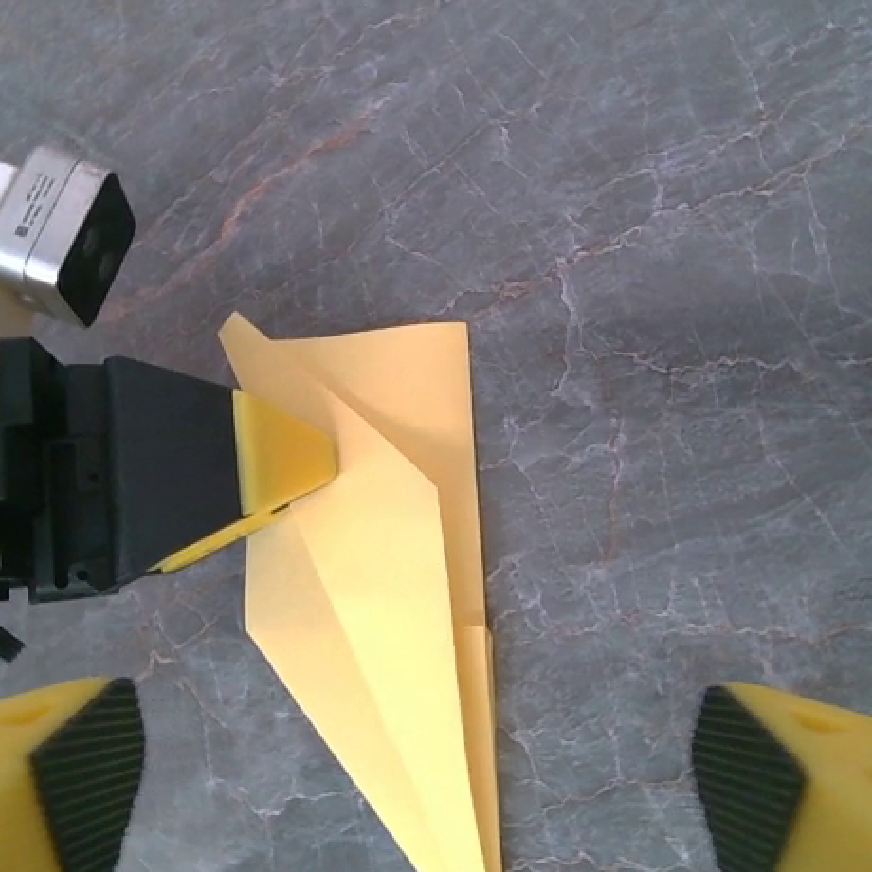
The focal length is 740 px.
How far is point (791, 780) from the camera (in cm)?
7.5
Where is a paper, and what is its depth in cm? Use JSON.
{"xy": [364, 598], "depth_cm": 23.3}
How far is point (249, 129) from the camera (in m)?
0.33
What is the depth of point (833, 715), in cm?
8.0
